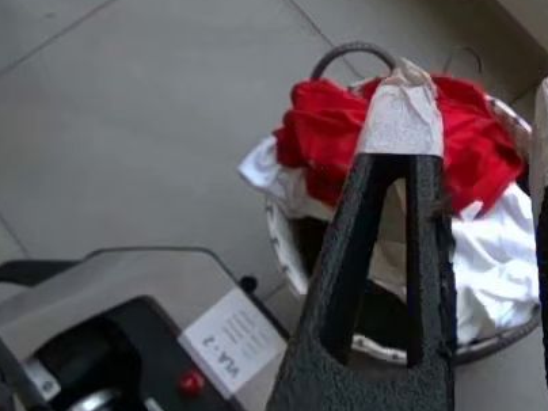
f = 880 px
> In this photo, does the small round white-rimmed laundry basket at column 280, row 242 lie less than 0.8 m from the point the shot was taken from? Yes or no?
no
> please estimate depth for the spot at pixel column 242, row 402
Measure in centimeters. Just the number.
111.9
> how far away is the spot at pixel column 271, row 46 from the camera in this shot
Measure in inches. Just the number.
61.0
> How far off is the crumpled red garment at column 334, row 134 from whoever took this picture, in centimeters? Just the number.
101.2
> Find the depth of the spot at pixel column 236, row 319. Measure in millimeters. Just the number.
1149
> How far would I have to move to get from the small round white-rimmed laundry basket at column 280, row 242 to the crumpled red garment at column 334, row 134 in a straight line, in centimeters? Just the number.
16.0
